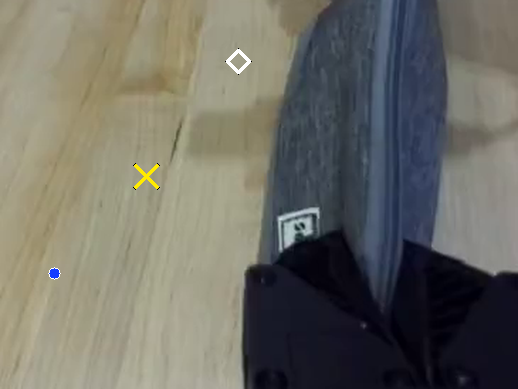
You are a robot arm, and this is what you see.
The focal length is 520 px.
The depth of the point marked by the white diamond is 0.332 m.
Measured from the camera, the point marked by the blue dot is 0.265 m away.
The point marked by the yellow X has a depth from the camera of 0.292 m.
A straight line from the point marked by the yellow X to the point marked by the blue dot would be 0.072 m long.
